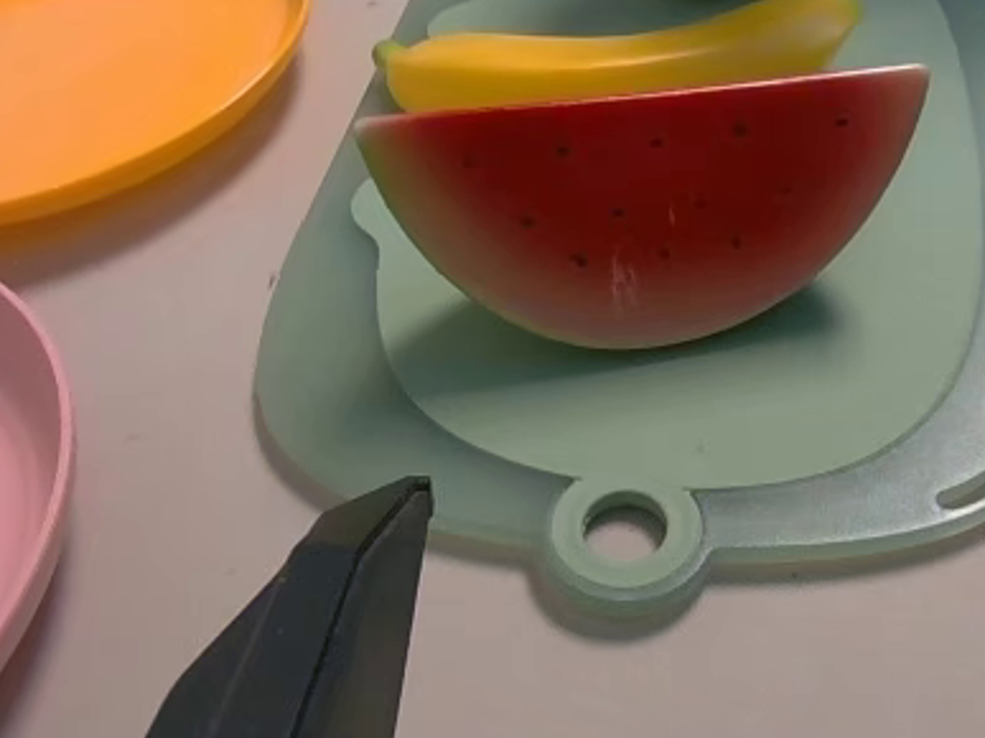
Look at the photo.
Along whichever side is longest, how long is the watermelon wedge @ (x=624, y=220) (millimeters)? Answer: I'd put the watermelon wedge @ (x=624, y=220) at 108 millimeters.
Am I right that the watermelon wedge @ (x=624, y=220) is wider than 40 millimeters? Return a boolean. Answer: True
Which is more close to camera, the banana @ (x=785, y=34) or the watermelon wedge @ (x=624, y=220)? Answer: The watermelon wedge is closer.
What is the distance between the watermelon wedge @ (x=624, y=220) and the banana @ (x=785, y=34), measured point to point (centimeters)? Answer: roughly 12.7 centimeters
